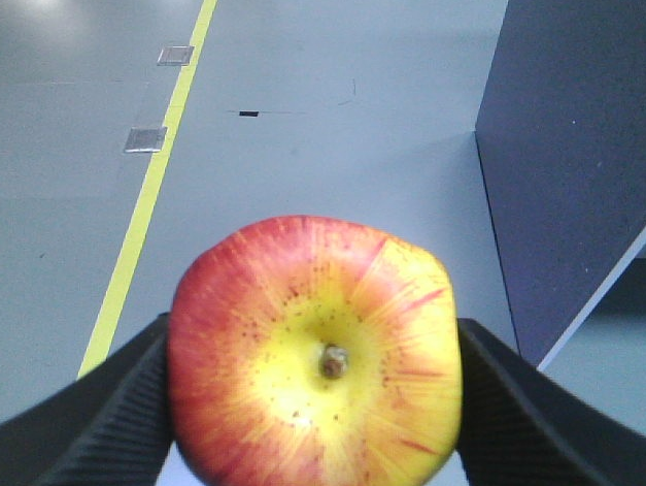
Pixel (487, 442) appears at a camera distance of 0.1m.
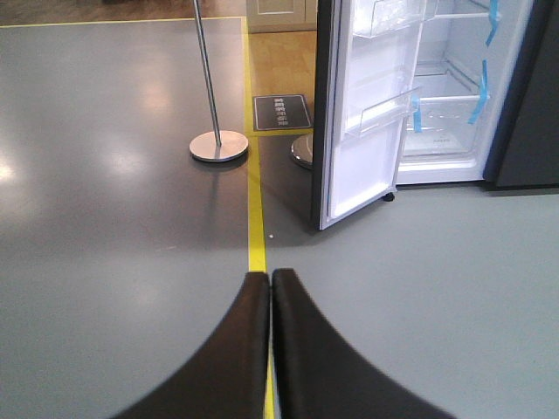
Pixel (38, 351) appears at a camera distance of 1.2m.
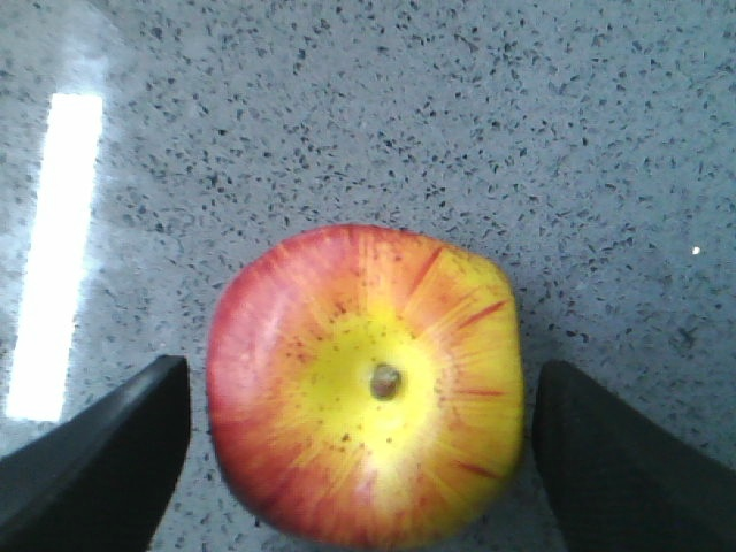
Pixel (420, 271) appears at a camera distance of 0.1m.
